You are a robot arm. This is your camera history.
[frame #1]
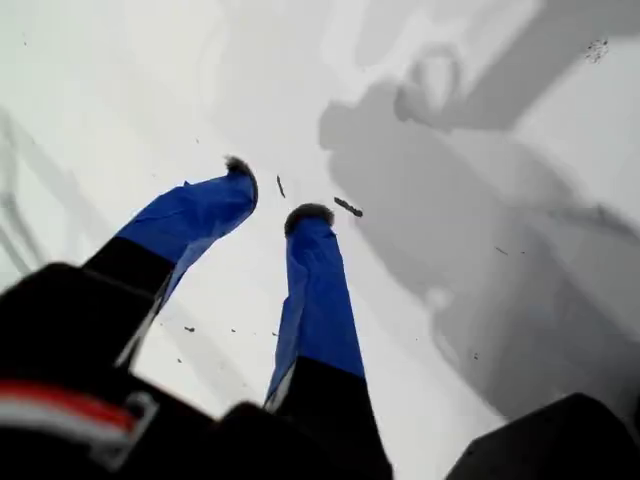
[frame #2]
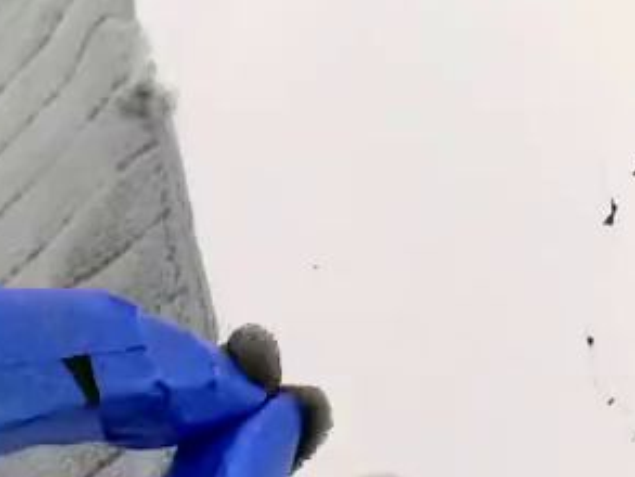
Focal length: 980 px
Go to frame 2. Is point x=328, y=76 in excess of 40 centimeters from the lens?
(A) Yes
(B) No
(B) No
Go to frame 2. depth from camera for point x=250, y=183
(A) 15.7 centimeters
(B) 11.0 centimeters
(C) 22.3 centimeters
(C) 22.3 centimeters
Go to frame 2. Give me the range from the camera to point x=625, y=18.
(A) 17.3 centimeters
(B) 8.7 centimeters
(A) 17.3 centimeters
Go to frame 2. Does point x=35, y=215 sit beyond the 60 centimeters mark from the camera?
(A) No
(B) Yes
(A) No
